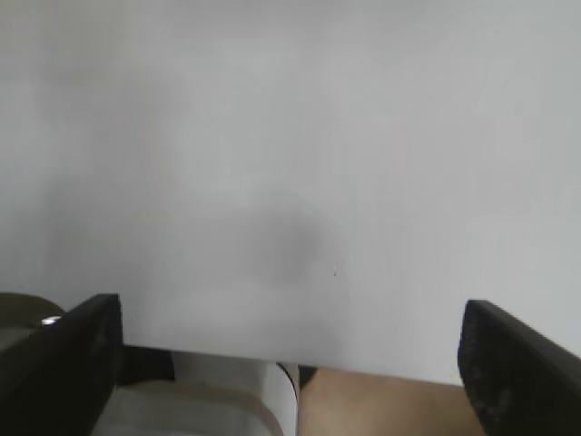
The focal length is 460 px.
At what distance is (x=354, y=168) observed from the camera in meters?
0.268

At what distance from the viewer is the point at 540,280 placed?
0.256m

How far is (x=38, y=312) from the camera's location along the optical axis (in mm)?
271

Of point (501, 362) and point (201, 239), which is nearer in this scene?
point (501, 362)

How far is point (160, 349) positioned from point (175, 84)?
15.5 centimetres

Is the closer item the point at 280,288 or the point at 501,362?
the point at 501,362

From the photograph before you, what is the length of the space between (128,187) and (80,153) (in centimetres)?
3.6

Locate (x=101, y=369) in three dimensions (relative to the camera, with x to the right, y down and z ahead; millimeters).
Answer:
(-44, 37, 108)

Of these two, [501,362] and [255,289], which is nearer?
[501,362]

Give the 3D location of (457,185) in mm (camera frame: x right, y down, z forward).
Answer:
(93, -13, 264)

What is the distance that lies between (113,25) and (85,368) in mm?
240

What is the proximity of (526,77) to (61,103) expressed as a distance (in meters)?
0.271

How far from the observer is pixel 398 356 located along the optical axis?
257 mm

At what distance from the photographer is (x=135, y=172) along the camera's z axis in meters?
0.277

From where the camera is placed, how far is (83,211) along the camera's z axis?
0.906ft

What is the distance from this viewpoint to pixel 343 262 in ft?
0.866

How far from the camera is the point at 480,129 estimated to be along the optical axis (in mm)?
265

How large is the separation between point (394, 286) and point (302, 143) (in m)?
0.097

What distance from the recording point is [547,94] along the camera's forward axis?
0.865 feet

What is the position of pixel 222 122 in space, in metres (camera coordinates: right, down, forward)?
(-0.042, -0.051, 0.275)

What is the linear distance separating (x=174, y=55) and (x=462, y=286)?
213 mm
